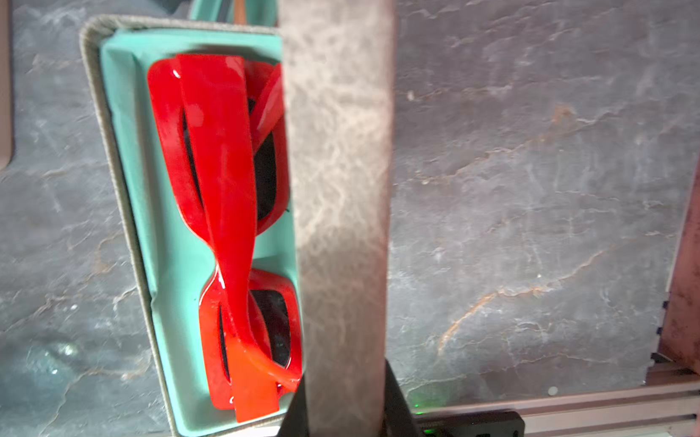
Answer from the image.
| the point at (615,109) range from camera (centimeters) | 24.5 |
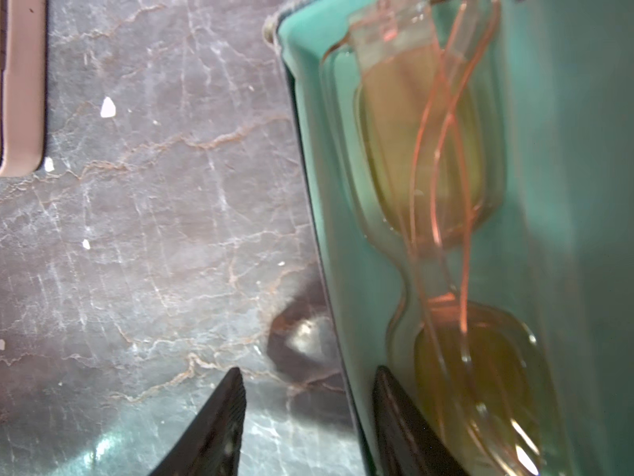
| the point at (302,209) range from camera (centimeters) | 10.0 |
